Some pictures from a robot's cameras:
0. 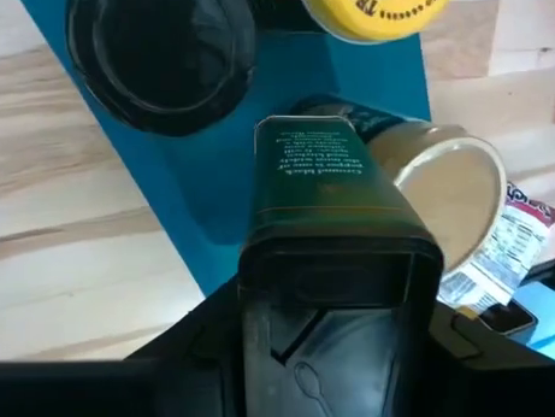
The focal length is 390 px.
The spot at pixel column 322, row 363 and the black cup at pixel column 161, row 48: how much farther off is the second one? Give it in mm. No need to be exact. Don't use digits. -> twenty-five millimetres
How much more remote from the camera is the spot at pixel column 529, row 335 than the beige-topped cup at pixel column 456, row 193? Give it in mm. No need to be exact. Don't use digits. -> one hundred seventy-six millimetres
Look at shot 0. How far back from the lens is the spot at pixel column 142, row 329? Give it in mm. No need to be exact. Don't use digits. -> two hundred forty-seven millimetres
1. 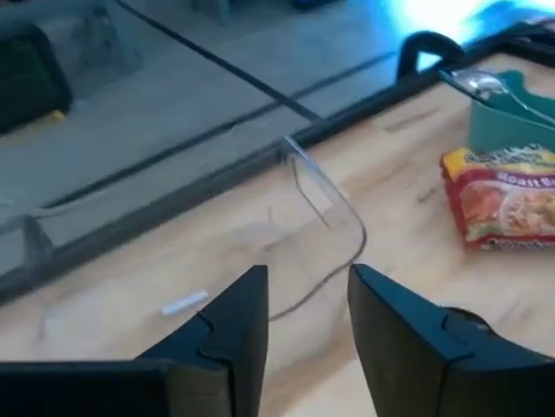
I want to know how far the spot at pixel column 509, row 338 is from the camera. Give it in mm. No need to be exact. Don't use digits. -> two hundred eighty-two millimetres
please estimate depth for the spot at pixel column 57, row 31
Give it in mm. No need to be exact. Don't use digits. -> three thousand three hundred twenty-seven millimetres
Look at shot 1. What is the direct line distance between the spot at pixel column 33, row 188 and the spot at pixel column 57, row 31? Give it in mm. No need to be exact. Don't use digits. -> two thousand fifteen millimetres
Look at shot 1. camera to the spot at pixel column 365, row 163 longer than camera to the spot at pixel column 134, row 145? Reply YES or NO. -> NO
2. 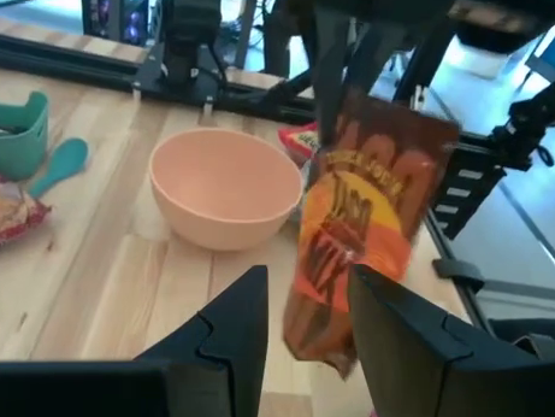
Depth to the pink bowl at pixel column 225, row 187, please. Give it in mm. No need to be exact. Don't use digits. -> four hundred forty millimetres
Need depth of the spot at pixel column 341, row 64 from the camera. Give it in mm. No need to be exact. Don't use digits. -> one hundred seventy-four millimetres
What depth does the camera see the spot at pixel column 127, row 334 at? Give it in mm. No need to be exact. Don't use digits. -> three hundred nine millimetres
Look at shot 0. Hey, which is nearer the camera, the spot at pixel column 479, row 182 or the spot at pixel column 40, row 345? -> the spot at pixel column 479, row 182
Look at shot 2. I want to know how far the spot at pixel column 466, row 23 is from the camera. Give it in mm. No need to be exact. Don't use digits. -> two hundred three millimetres
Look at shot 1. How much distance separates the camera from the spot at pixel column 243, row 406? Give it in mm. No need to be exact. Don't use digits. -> sixty-nine millimetres
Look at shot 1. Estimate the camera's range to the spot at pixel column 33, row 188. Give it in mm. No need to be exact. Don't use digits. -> two thousand eighteen millimetres
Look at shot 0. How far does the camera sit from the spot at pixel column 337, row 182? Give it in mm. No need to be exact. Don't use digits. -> seventy-eight millimetres
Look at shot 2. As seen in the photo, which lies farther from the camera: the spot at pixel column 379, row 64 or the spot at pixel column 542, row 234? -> the spot at pixel column 542, row 234
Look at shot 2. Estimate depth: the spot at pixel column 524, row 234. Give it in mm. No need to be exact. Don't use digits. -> two thousand one hundred ninety-eight millimetres
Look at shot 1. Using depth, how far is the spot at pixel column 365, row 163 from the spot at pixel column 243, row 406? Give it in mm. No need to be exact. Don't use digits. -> four hundred four millimetres
